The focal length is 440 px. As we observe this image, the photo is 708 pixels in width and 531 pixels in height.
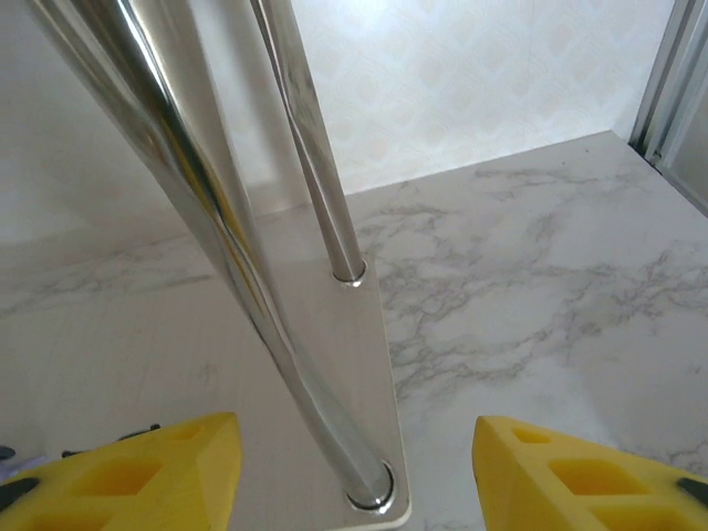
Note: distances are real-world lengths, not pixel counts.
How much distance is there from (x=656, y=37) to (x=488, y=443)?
51.6cm

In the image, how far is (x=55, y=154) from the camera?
1.367 ft

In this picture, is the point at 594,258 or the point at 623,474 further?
the point at 594,258

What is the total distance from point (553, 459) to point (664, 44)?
0.524 metres

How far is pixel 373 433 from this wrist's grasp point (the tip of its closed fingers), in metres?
0.178

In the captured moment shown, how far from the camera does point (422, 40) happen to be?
15.54 inches

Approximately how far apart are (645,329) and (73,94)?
51.7 cm

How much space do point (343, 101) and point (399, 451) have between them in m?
0.324

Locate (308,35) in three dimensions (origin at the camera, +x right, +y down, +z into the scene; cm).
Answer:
(-4.0, -20.2, 37.6)

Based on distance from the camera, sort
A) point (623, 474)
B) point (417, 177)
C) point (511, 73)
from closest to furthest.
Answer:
point (623, 474), point (511, 73), point (417, 177)

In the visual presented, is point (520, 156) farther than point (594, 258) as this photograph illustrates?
Yes

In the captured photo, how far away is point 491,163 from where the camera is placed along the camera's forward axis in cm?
50.4

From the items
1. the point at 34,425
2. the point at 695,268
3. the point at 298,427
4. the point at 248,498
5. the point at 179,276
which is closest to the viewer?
the point at 248,498

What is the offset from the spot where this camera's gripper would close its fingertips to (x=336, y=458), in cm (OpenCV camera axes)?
(-0.8, 4.3, 8.9)

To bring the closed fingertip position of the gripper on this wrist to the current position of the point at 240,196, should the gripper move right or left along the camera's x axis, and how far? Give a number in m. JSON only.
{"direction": "left", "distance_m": 0.020}

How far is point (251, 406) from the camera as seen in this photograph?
28.5cm

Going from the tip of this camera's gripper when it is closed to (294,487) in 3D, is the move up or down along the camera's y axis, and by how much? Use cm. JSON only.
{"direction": "down", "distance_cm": 8.9}

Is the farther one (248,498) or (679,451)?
(679,451)

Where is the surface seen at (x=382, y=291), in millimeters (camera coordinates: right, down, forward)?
(27, 21, 411)

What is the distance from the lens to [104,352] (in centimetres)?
33.8

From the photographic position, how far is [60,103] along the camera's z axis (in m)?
0.382

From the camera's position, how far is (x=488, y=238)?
43.1cm

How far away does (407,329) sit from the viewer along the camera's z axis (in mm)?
380

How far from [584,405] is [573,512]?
0.298 meters

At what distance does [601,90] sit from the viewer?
1.521 ft

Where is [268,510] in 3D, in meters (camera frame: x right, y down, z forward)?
(-0.048, 0.135, 0.242)

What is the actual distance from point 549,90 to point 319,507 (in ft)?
1.461
